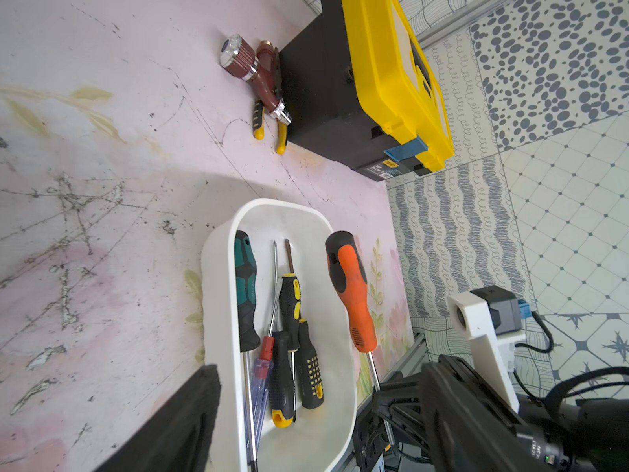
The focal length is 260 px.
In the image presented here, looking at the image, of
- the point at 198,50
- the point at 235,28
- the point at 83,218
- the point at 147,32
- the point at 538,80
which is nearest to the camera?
the point at 83,218

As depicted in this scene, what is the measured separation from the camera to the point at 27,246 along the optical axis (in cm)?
17.2

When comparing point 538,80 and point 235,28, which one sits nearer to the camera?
point 235,28

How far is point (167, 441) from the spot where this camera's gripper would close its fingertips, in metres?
0.048

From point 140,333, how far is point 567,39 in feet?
2.923

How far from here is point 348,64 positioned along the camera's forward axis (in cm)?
31.2

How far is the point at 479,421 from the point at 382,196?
2.090 ft

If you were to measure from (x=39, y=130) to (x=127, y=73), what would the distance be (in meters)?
0.089

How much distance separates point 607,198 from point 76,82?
830mm

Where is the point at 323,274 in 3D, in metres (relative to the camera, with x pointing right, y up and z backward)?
(0.012, -0.047, -0.350)

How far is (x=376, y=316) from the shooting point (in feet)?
1.760

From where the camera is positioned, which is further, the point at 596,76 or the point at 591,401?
the point at 596,76

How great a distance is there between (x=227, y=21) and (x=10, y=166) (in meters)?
0.296

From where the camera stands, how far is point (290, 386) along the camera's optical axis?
28.9 centimetres

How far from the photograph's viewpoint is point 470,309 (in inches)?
8.76

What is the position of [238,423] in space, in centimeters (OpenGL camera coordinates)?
(-5.5, -12.6, -19.4)

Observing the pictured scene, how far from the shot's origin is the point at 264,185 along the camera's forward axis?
1.147 ft

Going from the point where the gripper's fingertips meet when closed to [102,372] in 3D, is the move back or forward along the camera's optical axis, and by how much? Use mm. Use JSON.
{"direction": "forward", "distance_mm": 95}

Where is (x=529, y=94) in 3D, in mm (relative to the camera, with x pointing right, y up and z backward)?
(493, 303, -589)

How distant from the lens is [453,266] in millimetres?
694

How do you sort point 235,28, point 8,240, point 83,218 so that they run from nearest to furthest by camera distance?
point 8,240 → point 83,218 → point 235,28

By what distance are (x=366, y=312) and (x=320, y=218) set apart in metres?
0.127

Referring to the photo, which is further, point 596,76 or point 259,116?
point 596,76

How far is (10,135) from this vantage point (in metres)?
0.174

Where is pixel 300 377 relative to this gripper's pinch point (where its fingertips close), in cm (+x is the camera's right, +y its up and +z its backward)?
(-1.8, -11.0, -22.4)

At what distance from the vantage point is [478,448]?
0.066m

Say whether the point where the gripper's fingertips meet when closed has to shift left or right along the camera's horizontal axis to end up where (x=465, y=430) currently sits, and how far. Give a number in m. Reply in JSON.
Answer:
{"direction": "right", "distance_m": 0.039}
